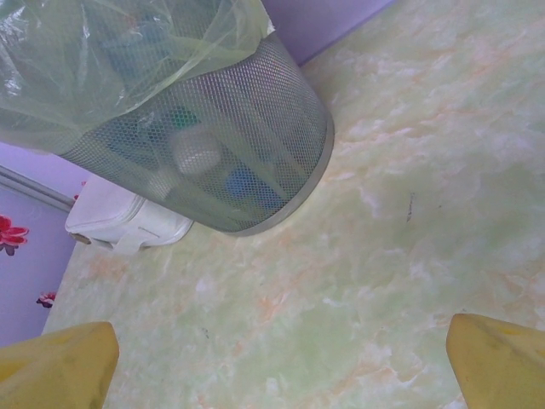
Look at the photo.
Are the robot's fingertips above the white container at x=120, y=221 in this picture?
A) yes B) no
B
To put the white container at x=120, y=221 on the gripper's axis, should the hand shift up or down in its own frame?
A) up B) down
B
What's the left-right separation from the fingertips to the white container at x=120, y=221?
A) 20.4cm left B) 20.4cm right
A
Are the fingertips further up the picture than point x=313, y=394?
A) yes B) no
A
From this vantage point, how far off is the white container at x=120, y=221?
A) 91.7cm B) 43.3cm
B
